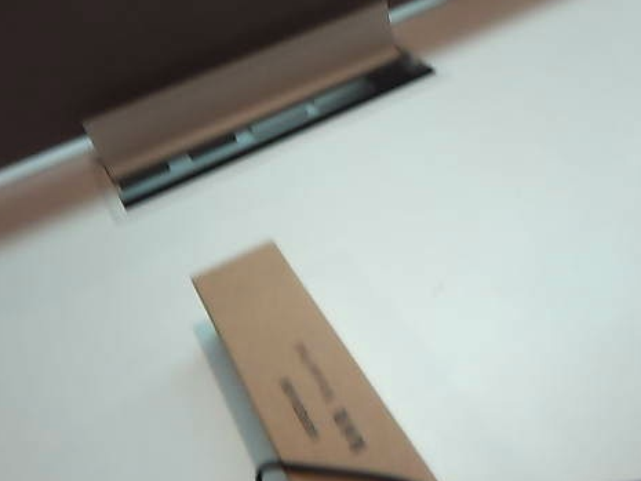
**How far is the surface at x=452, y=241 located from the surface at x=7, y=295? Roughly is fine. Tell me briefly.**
400 millimetres or so.

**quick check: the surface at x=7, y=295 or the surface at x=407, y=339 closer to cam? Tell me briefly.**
The surface at x=407, y=339 is closest.

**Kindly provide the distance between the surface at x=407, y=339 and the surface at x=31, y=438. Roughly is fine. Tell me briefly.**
Around 283 millimetres, point to point.

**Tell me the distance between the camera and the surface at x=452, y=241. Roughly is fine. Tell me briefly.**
Somewhere near 522 millimetres.

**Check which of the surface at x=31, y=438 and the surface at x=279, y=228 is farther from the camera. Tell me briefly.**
My answer is the surface at x=279, y=228.

